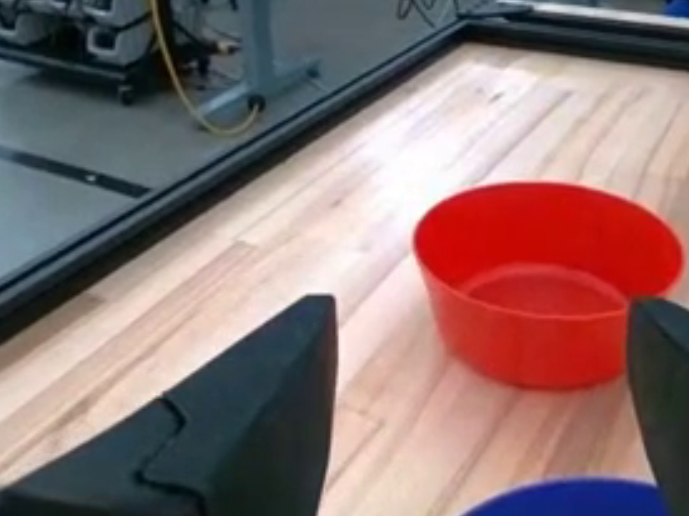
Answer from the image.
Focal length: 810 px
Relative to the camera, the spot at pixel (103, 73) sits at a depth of 308.3 centimeters.
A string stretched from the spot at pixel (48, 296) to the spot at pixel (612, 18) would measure 61.8 centimeters.
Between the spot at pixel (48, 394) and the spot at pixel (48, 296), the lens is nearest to the spot at pixel (48, 394).
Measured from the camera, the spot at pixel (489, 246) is 40.9 centimeters away.
